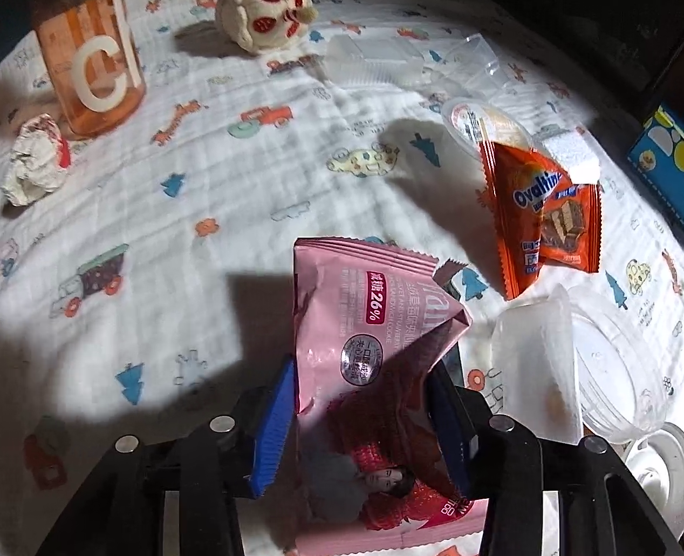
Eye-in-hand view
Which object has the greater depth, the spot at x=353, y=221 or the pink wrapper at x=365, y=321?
spot at x=353, y=221
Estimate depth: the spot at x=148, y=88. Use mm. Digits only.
214
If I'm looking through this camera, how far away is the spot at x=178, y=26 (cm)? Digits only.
27.4
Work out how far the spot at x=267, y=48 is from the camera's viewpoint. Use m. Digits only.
0.239
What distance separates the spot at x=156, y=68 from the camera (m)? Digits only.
0.230
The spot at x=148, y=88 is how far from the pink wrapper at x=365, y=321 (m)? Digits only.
0.268
